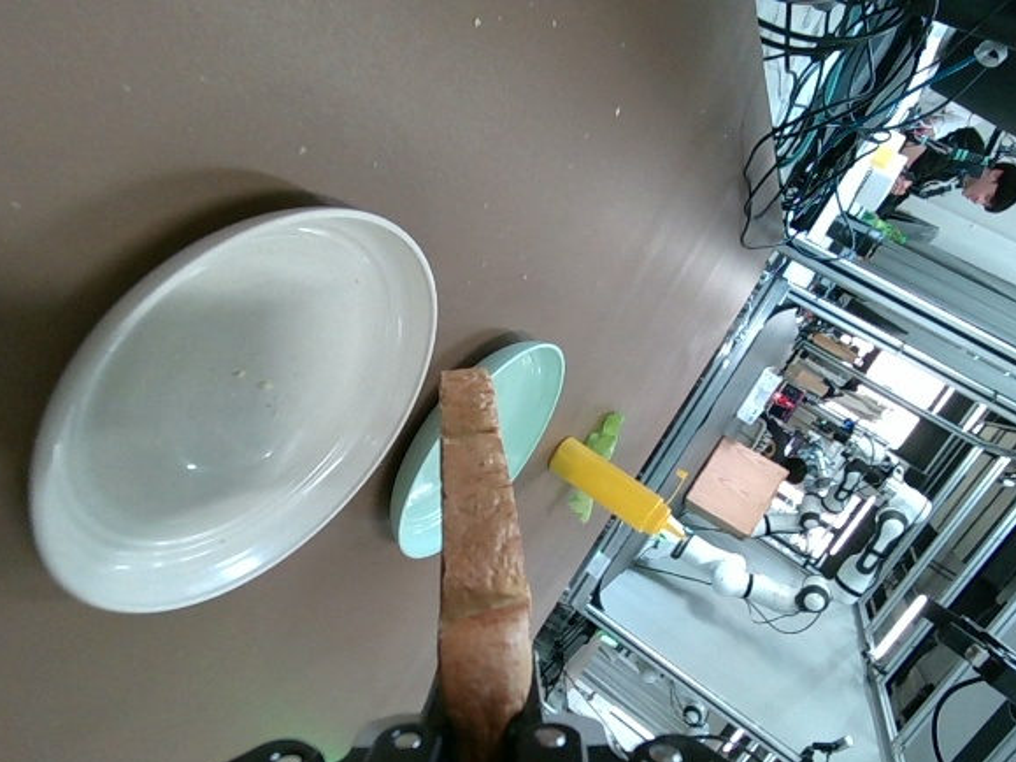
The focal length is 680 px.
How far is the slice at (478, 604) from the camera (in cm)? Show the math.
Actual size ~ 1.7 cm
Endpoints: (441, 604), (529, 604)
Size in pixels = 529 - 441 = 88 px
Distance from the camera = focal length * actual size / size in pixels = 680 * 1.7 / 88 = 13.1 cm
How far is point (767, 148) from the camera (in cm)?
84.6
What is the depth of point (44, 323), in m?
0.213
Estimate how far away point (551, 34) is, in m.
0.349
